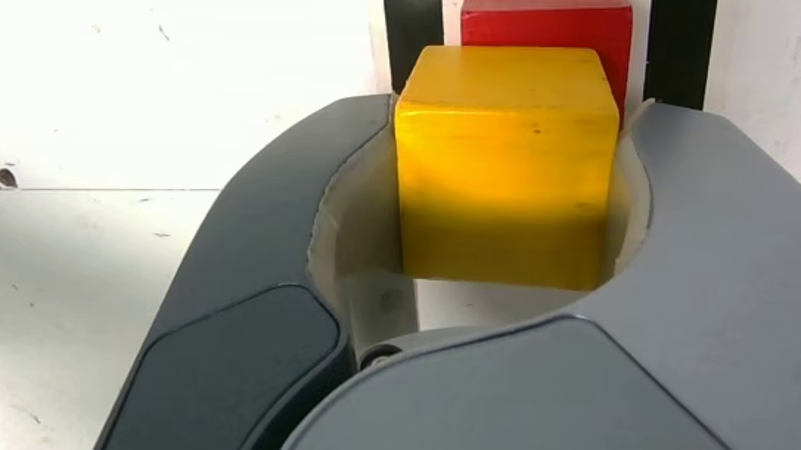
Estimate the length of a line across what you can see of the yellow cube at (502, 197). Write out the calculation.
Physical size ≈ 5.1 cm
Endpoints: (497, 282), (511, 48)
Size in the image = √((511 − 497)² + (282 − 48)²) = 234 px
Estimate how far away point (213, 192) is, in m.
0.22
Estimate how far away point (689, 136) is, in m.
0.09
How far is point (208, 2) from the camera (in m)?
0.19
